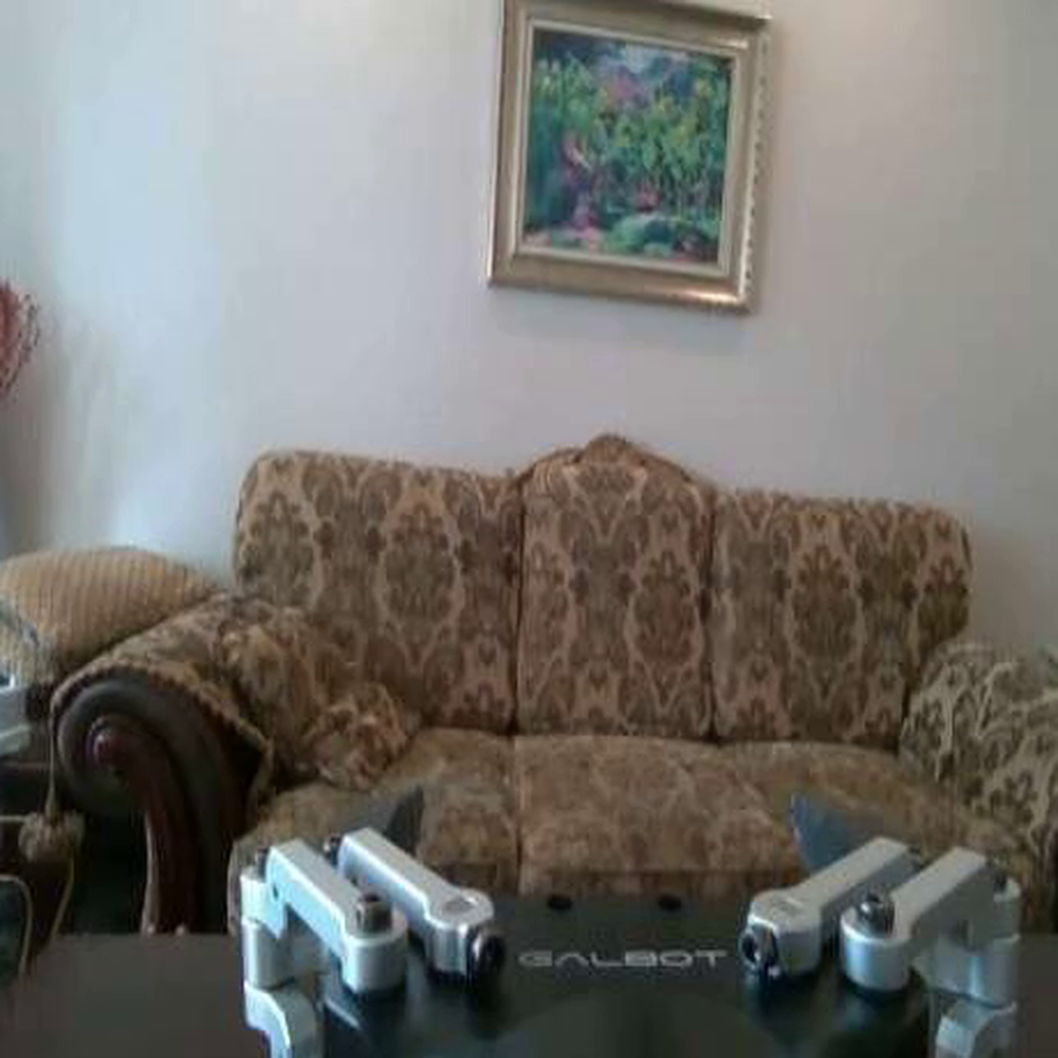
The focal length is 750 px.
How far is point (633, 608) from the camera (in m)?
2.022
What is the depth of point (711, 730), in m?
2.021
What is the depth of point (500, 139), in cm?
217.8
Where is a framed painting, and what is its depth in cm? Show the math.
Pixel: (631, 97)
Opposite edges: (500, 144), (757, 159)
Span in pixels = √((757 - 500)² + (159 - 144)²) = 257 px
Physical span ≈ 77.3 cm
Depth = focal length × physical span / span in pixels = 750 × 77.3 / 257 = 225.6 cm
